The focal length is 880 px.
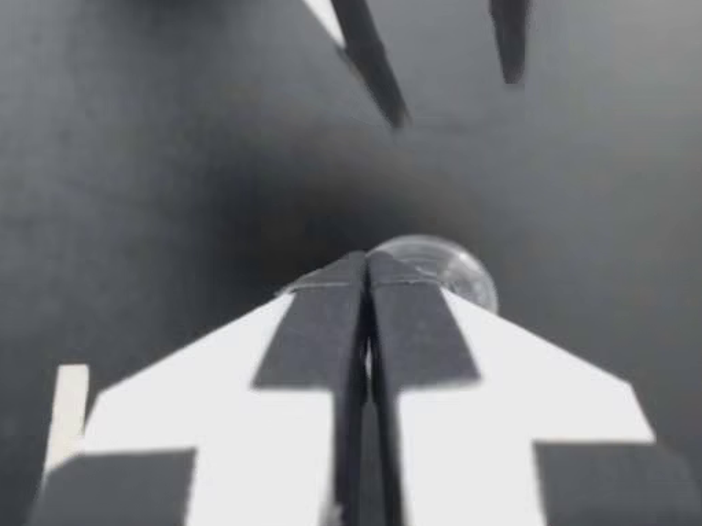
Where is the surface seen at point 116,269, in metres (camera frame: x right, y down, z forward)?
(-0.074, 0.002, 0.277)

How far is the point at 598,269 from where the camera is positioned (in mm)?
291

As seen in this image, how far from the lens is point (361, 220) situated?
296 millimetres

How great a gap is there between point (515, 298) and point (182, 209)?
0.373 ft

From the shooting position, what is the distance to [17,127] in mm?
308

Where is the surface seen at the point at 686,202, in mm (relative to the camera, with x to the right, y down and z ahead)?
(121, -22, 313)

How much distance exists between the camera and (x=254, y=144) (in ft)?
1.022

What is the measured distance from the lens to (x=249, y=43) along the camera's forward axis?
341mm

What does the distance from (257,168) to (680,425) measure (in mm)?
161

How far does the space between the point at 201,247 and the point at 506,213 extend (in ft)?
0.342

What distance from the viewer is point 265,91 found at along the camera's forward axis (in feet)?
1.072

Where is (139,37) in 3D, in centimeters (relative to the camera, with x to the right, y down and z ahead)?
(-8.2, -8.7, 33.9)

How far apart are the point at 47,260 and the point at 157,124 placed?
0.066 m

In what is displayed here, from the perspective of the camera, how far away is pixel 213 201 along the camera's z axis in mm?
296

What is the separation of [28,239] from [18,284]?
17mm

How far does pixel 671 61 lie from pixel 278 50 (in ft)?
0.532

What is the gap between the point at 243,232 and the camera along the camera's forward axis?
28.9 centimetres

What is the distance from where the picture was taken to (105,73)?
32.6 cm
